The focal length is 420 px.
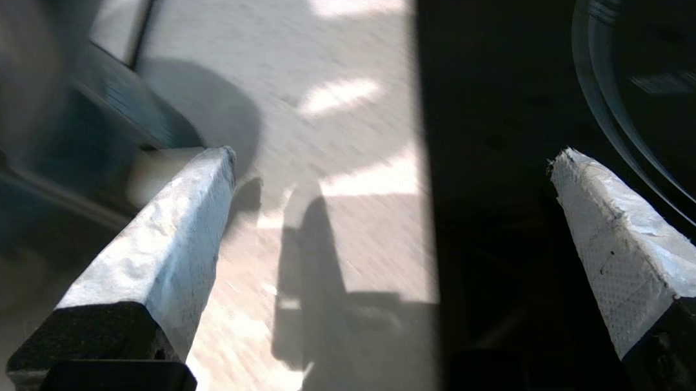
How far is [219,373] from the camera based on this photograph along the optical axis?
6.22 inches

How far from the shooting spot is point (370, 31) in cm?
20.2

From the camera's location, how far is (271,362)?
0.153 m

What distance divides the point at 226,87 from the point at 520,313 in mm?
168

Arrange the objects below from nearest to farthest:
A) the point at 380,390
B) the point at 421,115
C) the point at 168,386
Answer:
the point at 168,386, the point at 380,390, the point at 421,115

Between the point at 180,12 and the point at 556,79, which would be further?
the point at 180,12

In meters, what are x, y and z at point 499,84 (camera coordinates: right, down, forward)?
(0.063, -0.047, 0.172)

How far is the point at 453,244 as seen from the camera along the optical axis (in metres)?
0.153

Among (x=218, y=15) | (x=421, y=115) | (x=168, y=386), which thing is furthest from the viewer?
(x=218, y=15)

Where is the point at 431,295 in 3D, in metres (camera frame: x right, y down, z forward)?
(0.030, 0.035, 0.148)

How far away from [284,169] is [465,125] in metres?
0.079

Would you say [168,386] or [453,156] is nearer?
[168,386]

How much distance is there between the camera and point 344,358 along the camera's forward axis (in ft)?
0.481

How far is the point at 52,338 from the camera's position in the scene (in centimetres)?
6.9

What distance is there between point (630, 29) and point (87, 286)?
7.98 inches

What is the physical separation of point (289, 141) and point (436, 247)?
0.081 metres

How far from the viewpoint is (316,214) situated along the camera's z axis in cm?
17.1

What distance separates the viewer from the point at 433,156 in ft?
0.550

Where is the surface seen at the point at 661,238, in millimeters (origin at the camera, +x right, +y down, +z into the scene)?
(66, 9, 86)

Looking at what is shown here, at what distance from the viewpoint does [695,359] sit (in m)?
0.068

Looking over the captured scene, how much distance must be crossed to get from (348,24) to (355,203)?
96mm

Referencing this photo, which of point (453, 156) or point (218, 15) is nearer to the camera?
point (453, 156)

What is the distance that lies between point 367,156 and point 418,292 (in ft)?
0.197
